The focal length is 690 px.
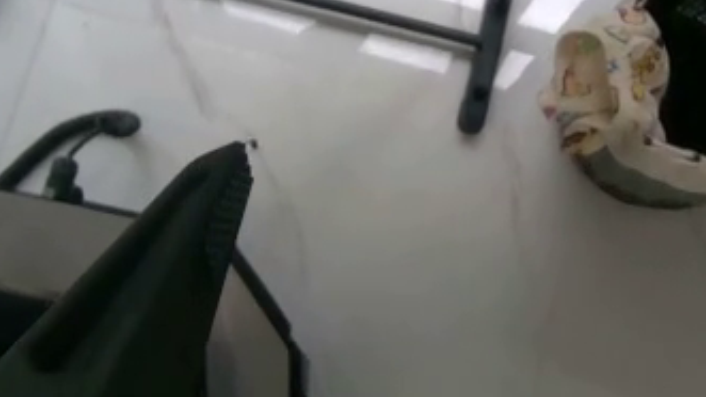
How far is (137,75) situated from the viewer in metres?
1.031

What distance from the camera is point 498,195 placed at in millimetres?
1027

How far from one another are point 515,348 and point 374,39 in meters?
0.506

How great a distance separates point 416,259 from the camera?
1.018 m

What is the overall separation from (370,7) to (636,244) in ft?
1.782

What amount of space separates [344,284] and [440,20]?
1.378 ft

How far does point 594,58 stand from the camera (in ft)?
1.845

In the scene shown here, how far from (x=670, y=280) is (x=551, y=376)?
239 millimetres

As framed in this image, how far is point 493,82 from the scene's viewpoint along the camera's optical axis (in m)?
1.037

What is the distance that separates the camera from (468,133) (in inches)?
40.24

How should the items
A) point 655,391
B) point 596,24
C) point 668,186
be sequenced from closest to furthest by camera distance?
1. point 596,24
2. point 668,186
3. point 655,391

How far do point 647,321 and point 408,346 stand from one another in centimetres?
36.8

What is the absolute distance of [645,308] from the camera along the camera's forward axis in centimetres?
101.6

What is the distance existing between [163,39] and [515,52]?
518mm

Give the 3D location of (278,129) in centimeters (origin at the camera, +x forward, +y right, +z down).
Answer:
(102.9, -10.4, -10.1)

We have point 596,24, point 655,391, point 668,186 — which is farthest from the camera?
point 655,391

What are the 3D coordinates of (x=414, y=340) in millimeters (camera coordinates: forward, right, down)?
(1010, 92, 205)

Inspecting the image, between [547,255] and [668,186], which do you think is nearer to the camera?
[668,186]

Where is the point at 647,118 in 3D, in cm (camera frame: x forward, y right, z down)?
(57.2, 25.5, -6.9)

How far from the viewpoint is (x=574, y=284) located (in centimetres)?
101.7

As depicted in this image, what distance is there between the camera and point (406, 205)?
40.31 inches

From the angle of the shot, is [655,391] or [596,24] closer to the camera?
[596,24]

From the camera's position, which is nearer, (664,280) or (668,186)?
(668,186)
